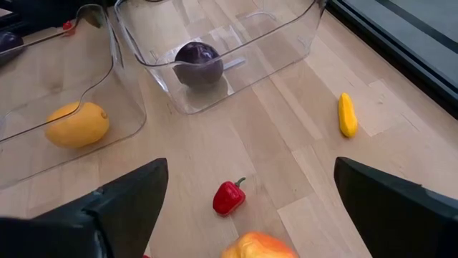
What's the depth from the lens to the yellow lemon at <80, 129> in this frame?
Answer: 288 mm
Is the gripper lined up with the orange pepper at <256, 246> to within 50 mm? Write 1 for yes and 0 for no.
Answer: 0
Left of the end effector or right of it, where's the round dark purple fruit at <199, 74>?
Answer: left
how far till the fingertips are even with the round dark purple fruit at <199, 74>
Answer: 192 mm
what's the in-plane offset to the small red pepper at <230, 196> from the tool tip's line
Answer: left: 8 mm, then down: 95 mm
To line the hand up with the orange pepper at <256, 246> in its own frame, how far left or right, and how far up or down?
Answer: right: 12 mm, then down: 95 mm
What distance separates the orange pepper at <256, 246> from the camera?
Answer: 184 mm
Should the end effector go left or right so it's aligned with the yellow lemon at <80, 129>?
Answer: left
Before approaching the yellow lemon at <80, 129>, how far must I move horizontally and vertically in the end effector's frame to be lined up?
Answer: left: 195 mm, then down: 45 mm
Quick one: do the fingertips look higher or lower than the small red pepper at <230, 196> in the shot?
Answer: higher
